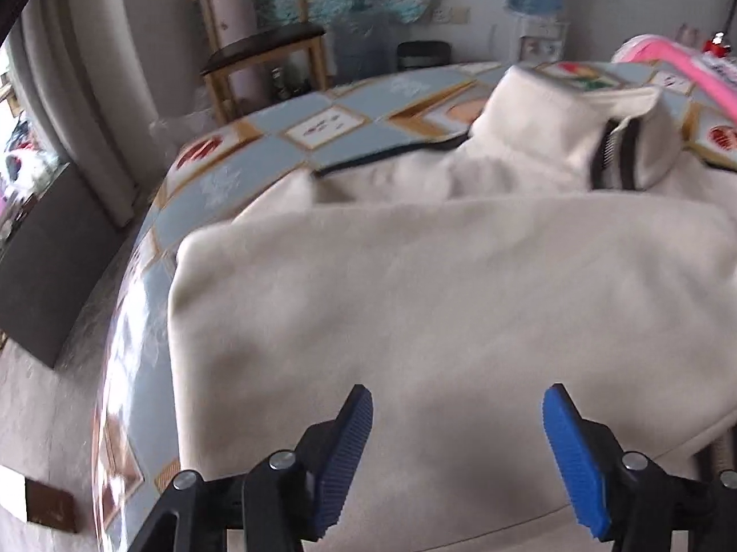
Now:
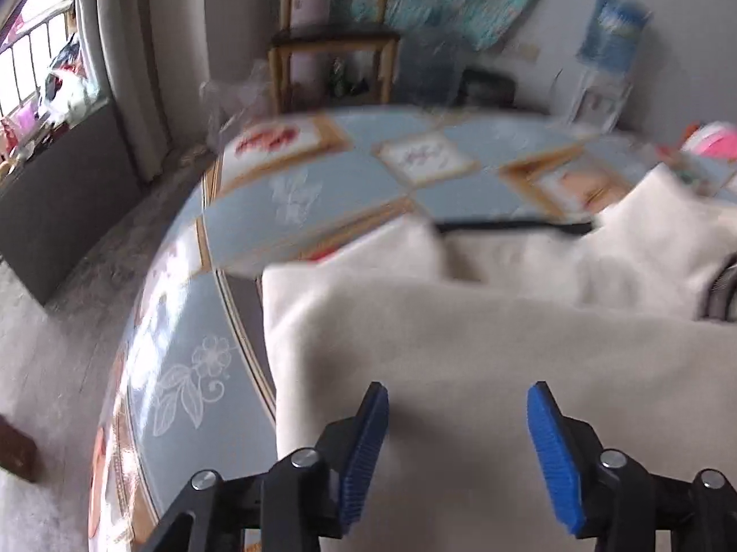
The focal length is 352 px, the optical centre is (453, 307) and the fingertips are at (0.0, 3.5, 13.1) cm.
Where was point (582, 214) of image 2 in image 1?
[463, 130]
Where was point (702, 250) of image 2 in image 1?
[571, 125]
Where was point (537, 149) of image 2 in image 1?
[429, 91]
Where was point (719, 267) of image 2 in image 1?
[598, 138]
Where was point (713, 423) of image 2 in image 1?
[634, 298]
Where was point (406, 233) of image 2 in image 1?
[290, 183]
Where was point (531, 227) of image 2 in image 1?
[404, 152]
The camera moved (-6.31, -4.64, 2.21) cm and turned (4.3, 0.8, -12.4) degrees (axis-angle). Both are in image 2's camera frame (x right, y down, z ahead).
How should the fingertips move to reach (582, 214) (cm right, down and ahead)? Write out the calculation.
Same point in image 1: (463, 130)
Lens distortion: large, but it mostly cancels out here
Corrected for the turn = (463, 130) rotated by (-4.3, -0.8, 12.4) degrees = (492, 167)
Disparity in x = 492 - 582 = -90 px
Pixels from centre = 492 - 453 = 39 px
Depth = (focal length * move right - pixels from centre * move ahead) / disparity = (352 * (-6.31) - 39 * 2.21) / (-90) = (-2221.12 - 86.19) / (-90) = -2307.31 / (-90) = 25.6 cm
Right of the camera ~ 10.2 cm
Down from the camera ~ -7.4 cm
From the fingertips = (right, down, depth) - fingertips = (10.2, -7.4, 25.6) - (0.0, 3.5, 13.1) = (10.2, -10.9, 12.5) cm
Between the fingers? no
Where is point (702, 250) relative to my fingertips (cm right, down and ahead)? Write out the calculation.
Same point in image 1: (571, 125)
Lens distortion: too large to triangulate
Depth ~ 18.0 cm
Right of the camera ~ 15.8 cm
Down from the camera ~ -3.6 cm
From the fingertips = (right, down, depth) - fingertips = (15.8, -3.6, 18.0) - (0.0, 3.5, 13.1) = (15.8, -7.1, 4.9) cm
Between the fingers? no
